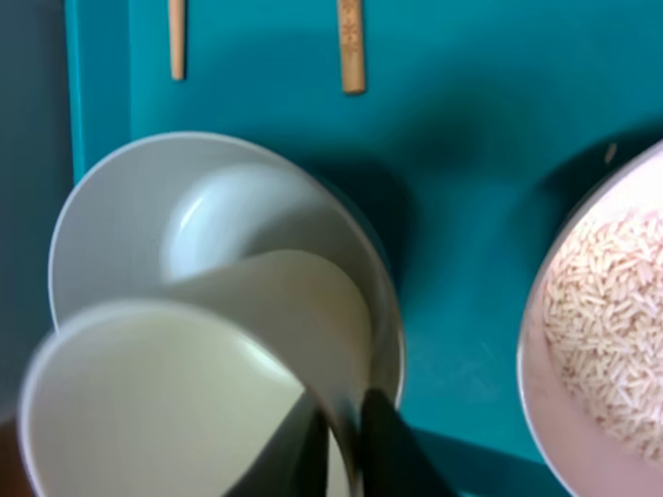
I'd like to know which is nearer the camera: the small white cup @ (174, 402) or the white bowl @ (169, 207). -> small white cup
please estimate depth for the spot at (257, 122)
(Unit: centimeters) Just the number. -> 16
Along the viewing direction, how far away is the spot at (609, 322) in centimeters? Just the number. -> 13
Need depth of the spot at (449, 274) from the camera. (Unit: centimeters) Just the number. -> 16
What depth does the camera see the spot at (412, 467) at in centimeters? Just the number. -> 6
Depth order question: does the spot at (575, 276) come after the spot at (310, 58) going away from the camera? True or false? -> false
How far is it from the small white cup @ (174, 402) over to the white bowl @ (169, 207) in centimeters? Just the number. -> 7
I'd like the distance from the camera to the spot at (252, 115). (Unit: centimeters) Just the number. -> 16
